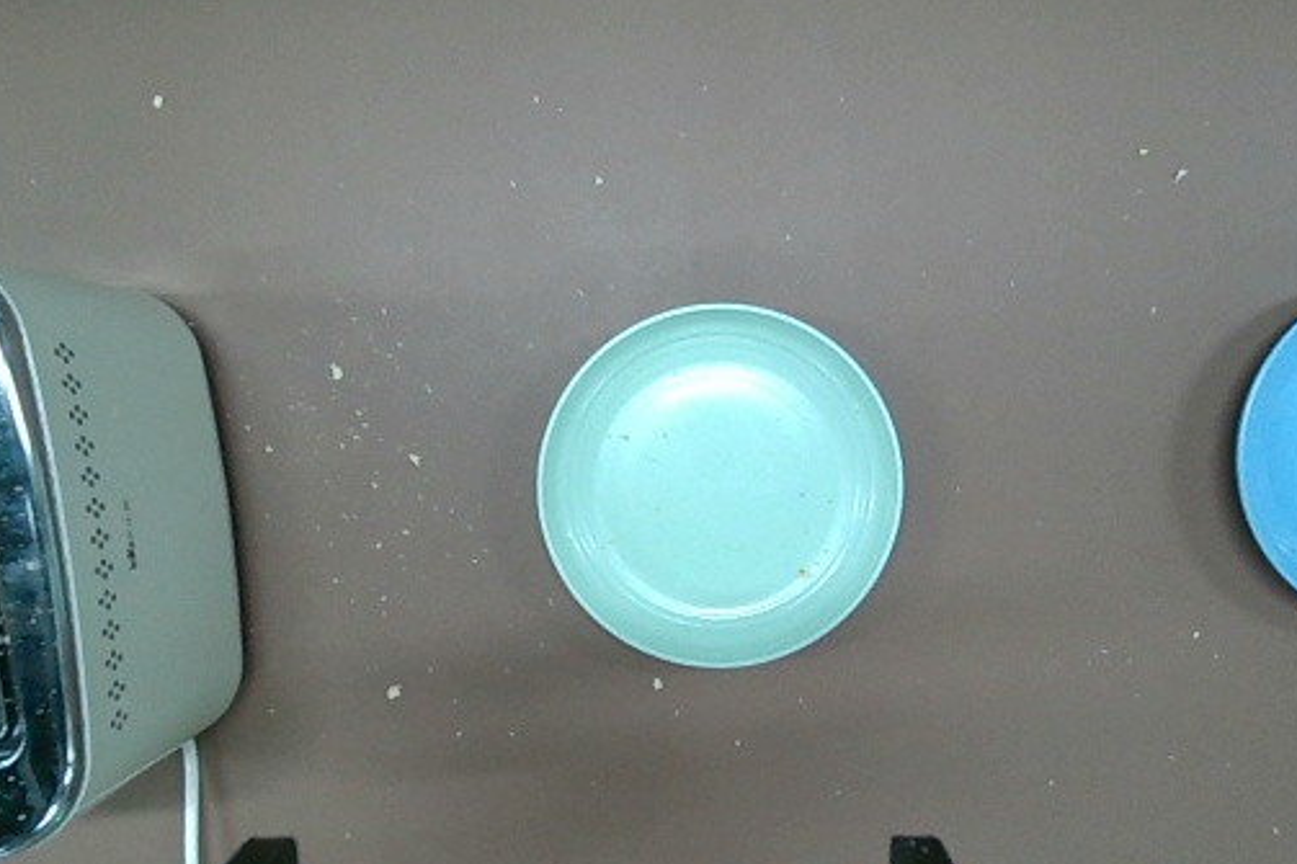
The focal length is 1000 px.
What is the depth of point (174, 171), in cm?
55.1
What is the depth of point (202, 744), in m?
0.574
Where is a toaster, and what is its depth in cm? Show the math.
Position in the image: (65, 393)
Endpoints: (34, 274), (34, 842)
Apparent size = 842 − 274 = 568 px
Actual size ≈ 23.3 cm
Depth = focal length × actual size / apparent size = 1000 × 23.3 / 568 = 41.0 cm
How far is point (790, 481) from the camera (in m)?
0.559
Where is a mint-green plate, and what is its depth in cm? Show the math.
Position in the image: (718, 462)
Endpoints: (540, 486), (901, 486)
Apparent size = 901 − 540 = 361 px
Actual size ≈ 19.6 cm
Depth = focal length × actual size / apparent size = 1000 × 19.6 / 361 = 54.3 cm
